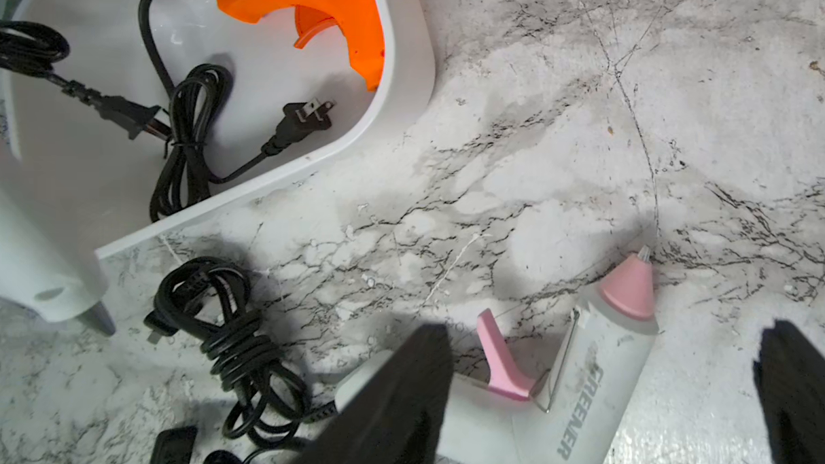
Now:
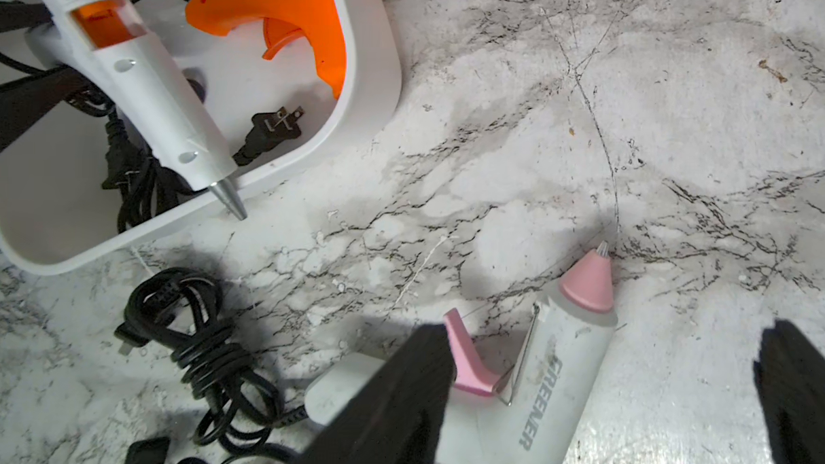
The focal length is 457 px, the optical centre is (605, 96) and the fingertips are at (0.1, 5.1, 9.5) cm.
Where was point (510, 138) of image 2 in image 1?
[545, 135]
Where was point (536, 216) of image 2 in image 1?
[572, 216]
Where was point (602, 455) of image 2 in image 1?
out of view
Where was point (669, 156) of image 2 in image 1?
[712, 159]
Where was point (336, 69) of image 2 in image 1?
[370, 60]
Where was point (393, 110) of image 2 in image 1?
[426, 103]
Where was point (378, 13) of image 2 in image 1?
[413, 3]
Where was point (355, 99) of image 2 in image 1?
[392, 91]
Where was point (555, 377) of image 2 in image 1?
[595, 385]
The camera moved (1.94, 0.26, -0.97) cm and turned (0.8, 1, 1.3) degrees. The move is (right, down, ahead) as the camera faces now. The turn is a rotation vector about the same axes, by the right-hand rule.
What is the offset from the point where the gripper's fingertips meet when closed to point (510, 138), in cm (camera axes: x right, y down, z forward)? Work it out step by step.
In image 1: (545, 135)
Lens distortion: small
Corrected for the turn = (545, 135) rotated by (-0.8, -1, -1.3) degrees = (538, 143)
Parallax in x = 538 - 510 = 28 px
Pixels from centre = 538 - 605 = -67 px
Depth = (focal length × move right - pixels from centre × move ahead) / parallax = (457 × 1.94 - (-67) × (-0.97)) / 28 = (886.58 - 64.99) / 28 = 821.59 / 28 = 29.3 cm
Right of the camera ≈ -6.1 cm
Down from the camera ≈ 2.5 cm
From the fingertips = (right, down, depth) - fingertips = (-6.1, 2.5, 29.3) - (0.1, 5.1, 9.5) = (-6.2, -2.6, 19.8) cm
Between the fingers? no
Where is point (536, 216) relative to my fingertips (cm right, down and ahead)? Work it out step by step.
In image 1: (572, 216)
Lens distortion: small
Corrected for the turn = (572, 216) rotated by (-0.8, -1, -1.3) degrees = (567, 224)
Parallax in x = 567 - 536 = 31 px
Pixels from centre = 567 - 605 = -38 px
Depth = (focal length × move right - pixels from centre × move ahead) / parallax = (457 × 1.94 - (-38) × (-0.97)) / 31 = (886.58 - 36.86) / 31 = 849.72 / 31 = 27.4 cm
Right of the camera ≈ -4.1 cm
Down from the camera ≈ 6.7 cm
From the fingertips = (right, down, depth) - fingertips = (-4.1, 6.7, 27.4) - (0.1, 5.1, 9.5) = (-4.2, 1.6, 17.9) cm
Between the fingers? no
